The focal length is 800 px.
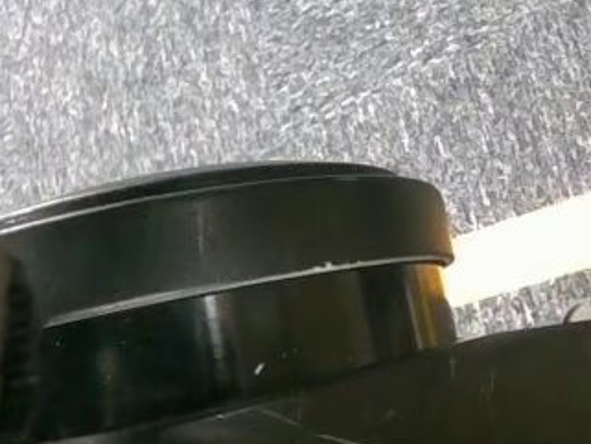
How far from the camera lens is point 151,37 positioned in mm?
1073

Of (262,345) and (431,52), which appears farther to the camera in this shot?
(431,52)

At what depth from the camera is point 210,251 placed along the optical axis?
136mm

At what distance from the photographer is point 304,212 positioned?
14.2 centimetres

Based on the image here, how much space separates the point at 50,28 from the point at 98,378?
1186mm

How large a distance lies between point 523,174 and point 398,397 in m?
0.582

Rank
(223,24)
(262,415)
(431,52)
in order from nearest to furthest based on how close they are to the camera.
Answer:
(262,415) < (431,52) < (223,24)

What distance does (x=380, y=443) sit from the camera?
13.1 centimetres

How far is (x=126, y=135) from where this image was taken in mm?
1110

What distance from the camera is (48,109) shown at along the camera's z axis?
123.9 centimetres

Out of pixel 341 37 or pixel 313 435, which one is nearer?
pixel 313 435

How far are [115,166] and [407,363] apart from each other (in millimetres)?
1026

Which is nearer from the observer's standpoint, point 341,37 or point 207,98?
point 341,37

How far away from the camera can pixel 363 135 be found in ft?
2.675

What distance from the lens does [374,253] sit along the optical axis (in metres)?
0.147

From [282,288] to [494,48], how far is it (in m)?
0.619

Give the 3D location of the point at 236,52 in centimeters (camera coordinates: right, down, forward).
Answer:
(-6.5, -19.8, 95.4)

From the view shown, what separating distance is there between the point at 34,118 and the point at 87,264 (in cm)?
119.1

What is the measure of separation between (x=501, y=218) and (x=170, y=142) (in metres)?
0.491

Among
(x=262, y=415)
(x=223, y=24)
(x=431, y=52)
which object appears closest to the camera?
(x=262, y=415)

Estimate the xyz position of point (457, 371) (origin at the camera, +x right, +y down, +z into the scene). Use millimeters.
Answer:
(29, 26, 139)

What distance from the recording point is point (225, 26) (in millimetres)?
969

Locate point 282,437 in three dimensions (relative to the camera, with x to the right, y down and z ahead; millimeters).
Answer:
(-1, 33, 126)
